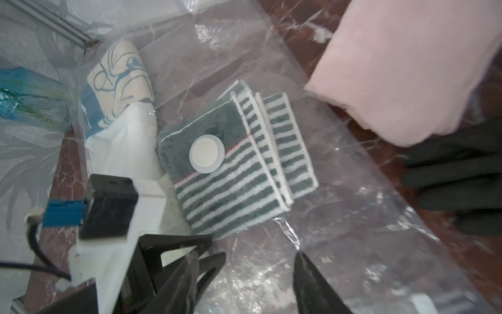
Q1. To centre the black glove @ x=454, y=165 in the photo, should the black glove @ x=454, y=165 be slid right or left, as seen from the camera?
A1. Left.

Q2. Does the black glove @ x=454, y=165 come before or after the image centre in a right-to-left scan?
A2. Before.

